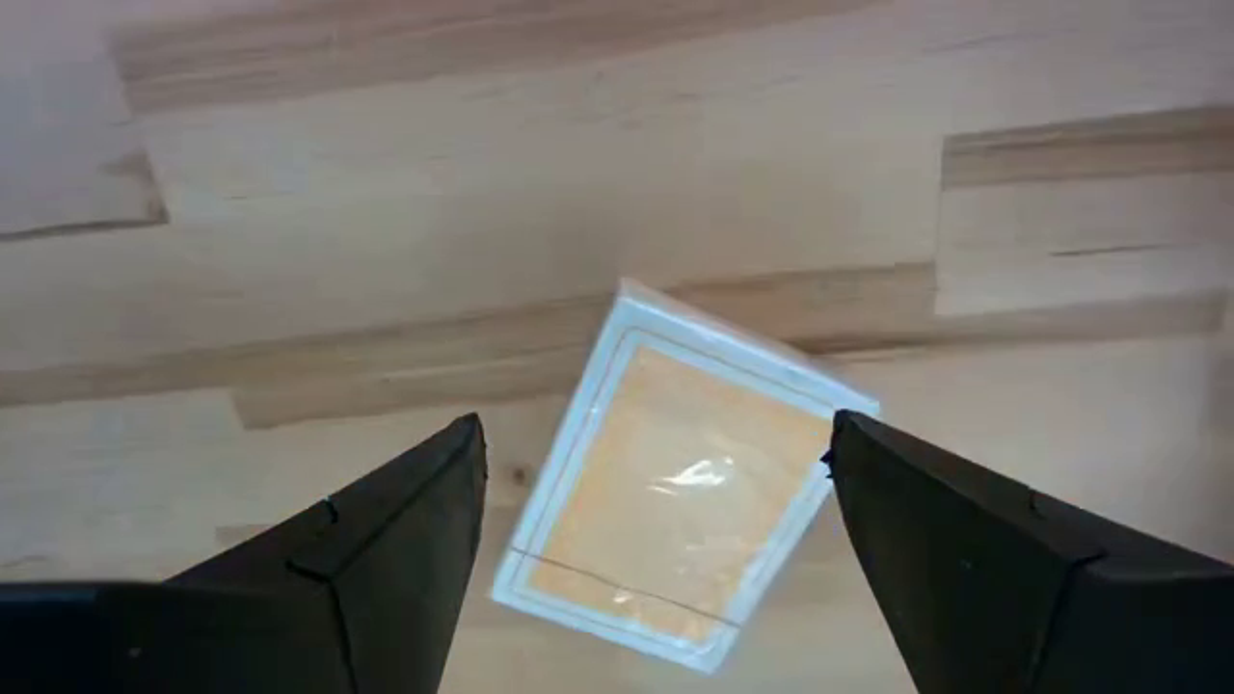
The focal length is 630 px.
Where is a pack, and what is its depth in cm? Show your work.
Position in the image: (666, 475)
Opposite edges: (555, 436), (796, 543)
Size in pixels = sqrt((796 - 555)**2 + (543 - 436)**2) = 264 px
Physical size ~ 6.6 cm
Depth = focal length * physical size / size in pixels = 630 * 6.6 / 264 = 15.8 cm
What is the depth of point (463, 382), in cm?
16.5
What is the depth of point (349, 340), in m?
0.16
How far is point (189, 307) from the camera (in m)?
0.16
